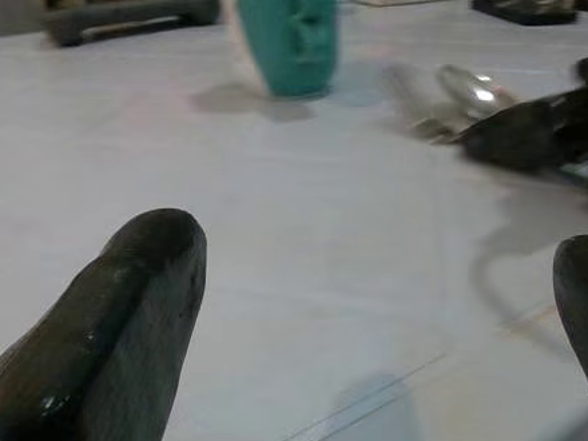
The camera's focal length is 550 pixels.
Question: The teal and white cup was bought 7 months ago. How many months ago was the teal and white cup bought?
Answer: The teal and white cup was bought 7 months ago.

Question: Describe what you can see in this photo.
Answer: The photo shows a pale tabletop with a few faint colored lines and smudges on it, seen between two dark gripper fingers. A teal and white cup-like object stands toward the back, and shiny metal objects lie on the right next to a dark gripper-like tip. Parts of other dark objects are visible along the top edge.

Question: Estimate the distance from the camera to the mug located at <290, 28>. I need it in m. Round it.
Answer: Its depth is about 0.34 m.

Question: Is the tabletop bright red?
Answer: No, the tabletop is a pale whitish color.

